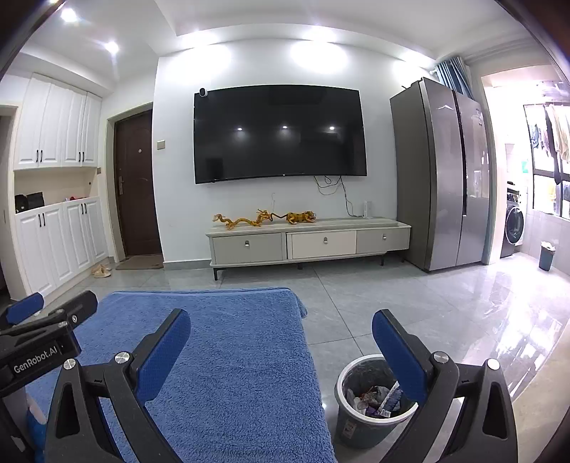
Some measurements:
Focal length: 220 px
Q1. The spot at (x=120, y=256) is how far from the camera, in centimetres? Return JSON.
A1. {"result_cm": 242.7}

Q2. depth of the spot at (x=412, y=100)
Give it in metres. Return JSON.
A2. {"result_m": 1.381}

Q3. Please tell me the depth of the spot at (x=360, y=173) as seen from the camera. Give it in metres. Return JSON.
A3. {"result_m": 1.881}

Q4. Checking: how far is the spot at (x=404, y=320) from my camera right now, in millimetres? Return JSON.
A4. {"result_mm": 1096}

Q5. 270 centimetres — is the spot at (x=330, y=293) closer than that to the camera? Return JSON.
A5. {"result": true}

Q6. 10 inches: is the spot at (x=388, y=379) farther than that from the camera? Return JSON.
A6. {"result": true}

